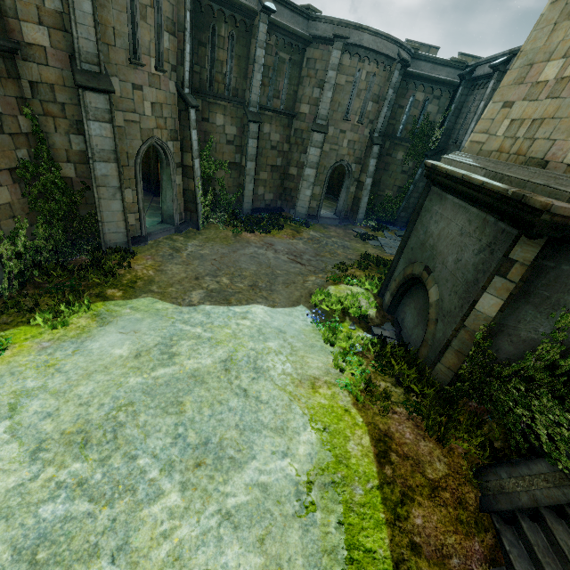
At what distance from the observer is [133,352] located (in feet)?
21.9

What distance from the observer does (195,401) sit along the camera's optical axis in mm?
5719

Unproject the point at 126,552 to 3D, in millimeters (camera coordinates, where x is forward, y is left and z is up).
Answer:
(3705, 2067, -3479)

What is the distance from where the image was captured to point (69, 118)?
895 centimetres

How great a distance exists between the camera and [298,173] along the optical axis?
18.5 metres

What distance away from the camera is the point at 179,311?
8547mm

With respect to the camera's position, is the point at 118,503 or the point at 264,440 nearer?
the point at 118,503

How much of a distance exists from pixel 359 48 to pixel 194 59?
8.89 m

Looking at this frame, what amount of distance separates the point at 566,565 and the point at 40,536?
7474 mm

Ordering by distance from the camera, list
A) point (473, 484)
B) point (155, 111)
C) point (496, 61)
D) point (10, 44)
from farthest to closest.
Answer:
point (496, 61) > point (155, 111) > point (10, 44) > point (473, 484)

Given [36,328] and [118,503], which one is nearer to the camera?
[118,503]

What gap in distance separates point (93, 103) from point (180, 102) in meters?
3.91

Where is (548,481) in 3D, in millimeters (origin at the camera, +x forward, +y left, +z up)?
(5012, -4628, -3453)

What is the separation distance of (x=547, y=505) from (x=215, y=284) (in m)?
9.52

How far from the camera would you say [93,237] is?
35.4 feet

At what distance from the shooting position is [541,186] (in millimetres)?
5137

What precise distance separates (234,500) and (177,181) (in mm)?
12410

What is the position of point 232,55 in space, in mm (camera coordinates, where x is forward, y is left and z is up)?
(13539, 2475, 10895)

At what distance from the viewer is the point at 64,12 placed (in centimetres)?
789

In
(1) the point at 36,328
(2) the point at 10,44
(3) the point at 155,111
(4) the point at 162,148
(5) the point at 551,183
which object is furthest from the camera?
(4) the point at 162,148

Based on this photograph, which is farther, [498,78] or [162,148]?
[498,78]

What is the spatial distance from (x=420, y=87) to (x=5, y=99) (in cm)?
2069

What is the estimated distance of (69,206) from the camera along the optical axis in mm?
9805
